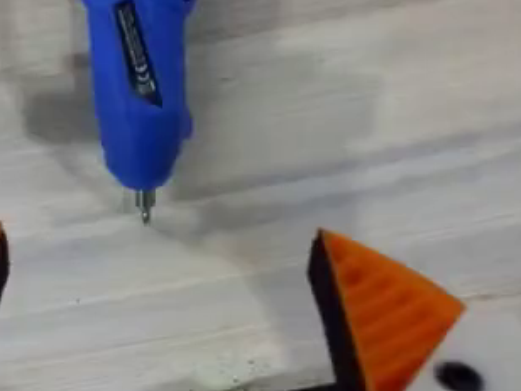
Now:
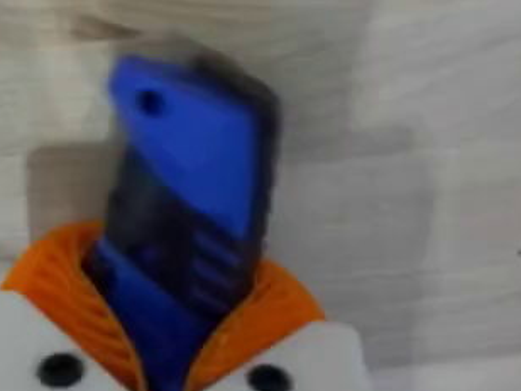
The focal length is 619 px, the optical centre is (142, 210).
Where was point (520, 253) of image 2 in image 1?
out of view
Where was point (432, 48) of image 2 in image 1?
out of view
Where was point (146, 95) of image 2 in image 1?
out of view
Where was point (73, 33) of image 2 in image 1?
out of view
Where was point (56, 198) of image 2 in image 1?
out of view
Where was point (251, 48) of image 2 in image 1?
out of view
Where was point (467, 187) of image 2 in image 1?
out of view
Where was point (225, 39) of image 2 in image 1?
out of view
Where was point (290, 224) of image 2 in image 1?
out of view
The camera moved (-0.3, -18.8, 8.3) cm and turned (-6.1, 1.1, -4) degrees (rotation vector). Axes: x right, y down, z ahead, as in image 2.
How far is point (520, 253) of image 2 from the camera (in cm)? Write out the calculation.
In image 1: out of view, so can't triangulate
Depth: about 21.1 cm
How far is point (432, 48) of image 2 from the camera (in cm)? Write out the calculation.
In image 1: out of view, so can't triangulate
Depth: about 17.3 cm
